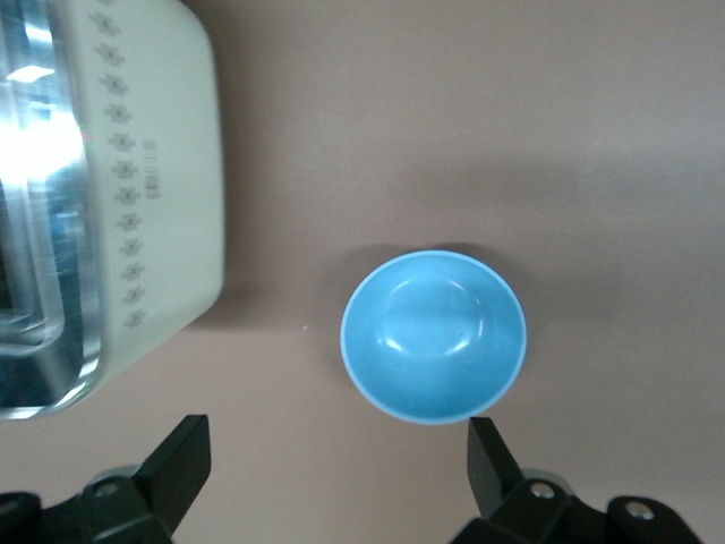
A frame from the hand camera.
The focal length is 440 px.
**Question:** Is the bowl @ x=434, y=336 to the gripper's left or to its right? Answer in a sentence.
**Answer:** To bring the tool in line with the bowl @ x=434, y=336, nudge it right.

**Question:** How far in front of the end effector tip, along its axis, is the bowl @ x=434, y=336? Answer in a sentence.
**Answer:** Ignoring sideways offset, the bowl @ x=434, y=336 is ahead of the fingertips along the tool axis by 197 millimetres.

